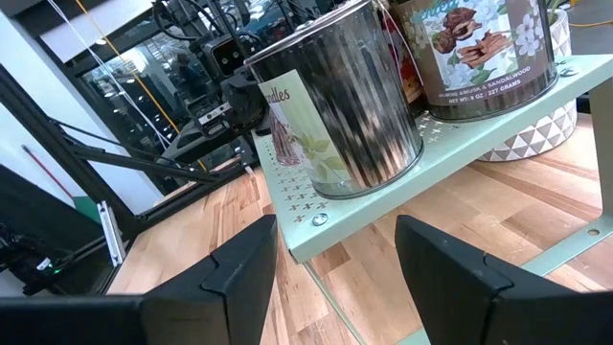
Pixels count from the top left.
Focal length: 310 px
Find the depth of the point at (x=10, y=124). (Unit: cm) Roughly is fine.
Estimated at 311 cm.
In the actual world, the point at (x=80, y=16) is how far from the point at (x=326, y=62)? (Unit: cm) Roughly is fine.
The distance is about 415 cm.
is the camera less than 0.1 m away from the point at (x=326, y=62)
no
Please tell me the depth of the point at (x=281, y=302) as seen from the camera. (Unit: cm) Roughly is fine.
34 cm from the camera.
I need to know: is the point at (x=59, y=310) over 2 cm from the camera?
yes
